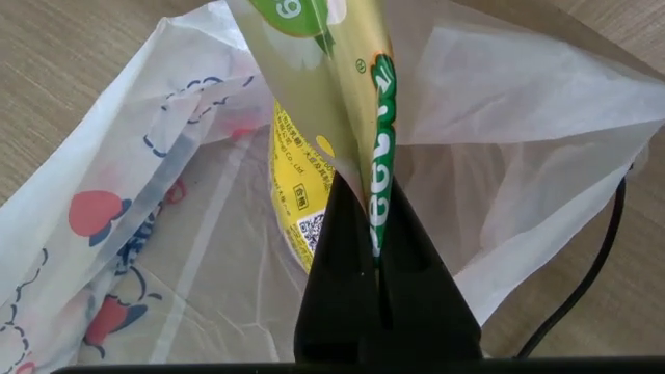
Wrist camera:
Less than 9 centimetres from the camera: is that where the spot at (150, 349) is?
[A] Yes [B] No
B
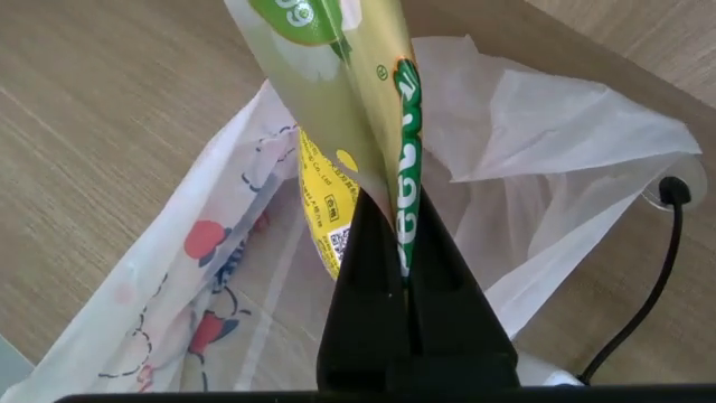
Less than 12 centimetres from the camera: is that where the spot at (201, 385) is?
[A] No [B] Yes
A
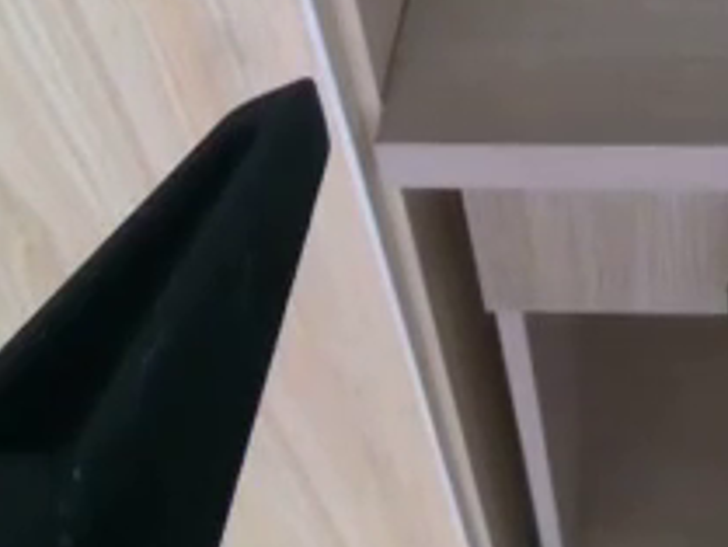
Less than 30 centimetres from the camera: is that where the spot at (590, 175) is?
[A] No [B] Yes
A
